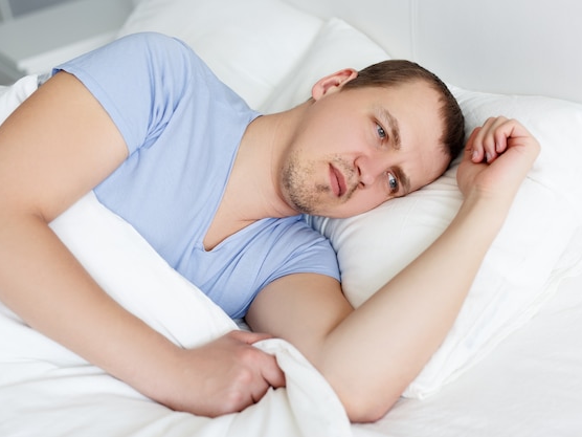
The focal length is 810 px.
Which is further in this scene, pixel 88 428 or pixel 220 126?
pixel 220 126

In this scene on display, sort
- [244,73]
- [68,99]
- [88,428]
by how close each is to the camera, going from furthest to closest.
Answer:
[244,73] → [68,99] → [88,428]

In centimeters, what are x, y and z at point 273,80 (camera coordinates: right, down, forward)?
(-4, -31, 180)

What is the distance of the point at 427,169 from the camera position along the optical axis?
1304 mm

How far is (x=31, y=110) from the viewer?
1135mm

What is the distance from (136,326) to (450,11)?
32.7 inches

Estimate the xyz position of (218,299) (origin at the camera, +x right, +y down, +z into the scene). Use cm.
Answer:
(-12, 13, 131)

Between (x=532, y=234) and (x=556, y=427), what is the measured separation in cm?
29

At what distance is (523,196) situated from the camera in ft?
3.95

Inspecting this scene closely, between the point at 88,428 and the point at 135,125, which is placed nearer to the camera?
the point at 88,428

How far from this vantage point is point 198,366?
3.53ft

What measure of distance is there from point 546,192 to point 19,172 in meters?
0.76

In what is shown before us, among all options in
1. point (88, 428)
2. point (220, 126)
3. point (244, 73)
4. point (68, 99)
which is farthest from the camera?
point (244, 73)

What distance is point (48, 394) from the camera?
3.40ft

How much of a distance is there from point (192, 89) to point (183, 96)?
0.02m

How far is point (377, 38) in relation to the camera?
1705 mm

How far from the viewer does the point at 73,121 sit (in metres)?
1.14

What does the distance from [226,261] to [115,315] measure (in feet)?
0.92

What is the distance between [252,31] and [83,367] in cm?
101

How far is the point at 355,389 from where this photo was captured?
1.05 meters

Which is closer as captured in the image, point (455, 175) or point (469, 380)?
point (469, 380)

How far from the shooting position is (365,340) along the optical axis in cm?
107

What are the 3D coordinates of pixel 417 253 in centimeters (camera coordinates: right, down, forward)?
(19, 5, 120)
